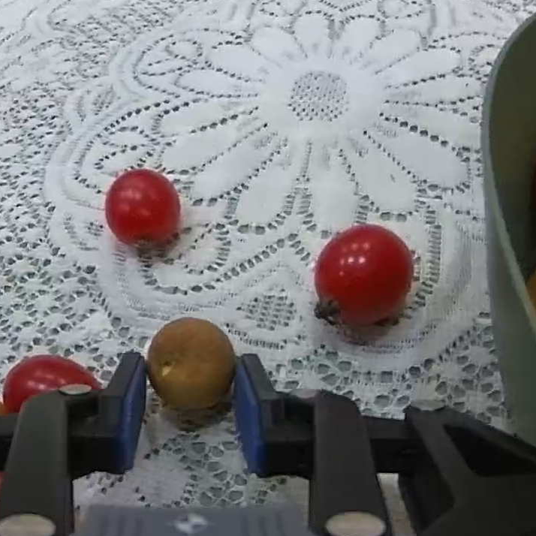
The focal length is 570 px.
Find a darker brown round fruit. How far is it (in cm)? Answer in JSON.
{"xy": [190, 363], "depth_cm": 14.4}
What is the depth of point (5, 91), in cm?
31.5
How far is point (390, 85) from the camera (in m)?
0.242
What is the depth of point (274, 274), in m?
0.195
